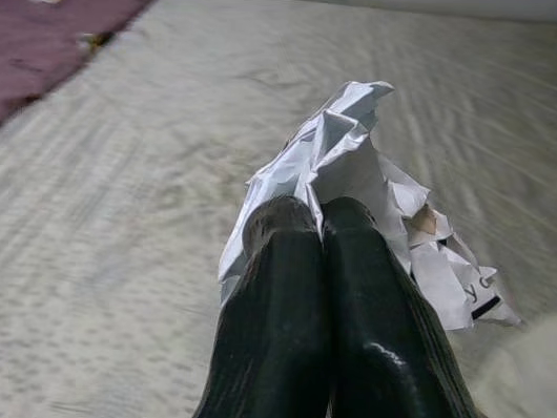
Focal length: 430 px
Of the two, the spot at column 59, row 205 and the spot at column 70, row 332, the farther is the spot at column 59, row 205.
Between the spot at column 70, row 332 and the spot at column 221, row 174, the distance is 302 millimetres.
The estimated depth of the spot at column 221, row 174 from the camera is 656 millimetres.
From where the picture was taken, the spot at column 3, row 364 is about 430 millimetres away.
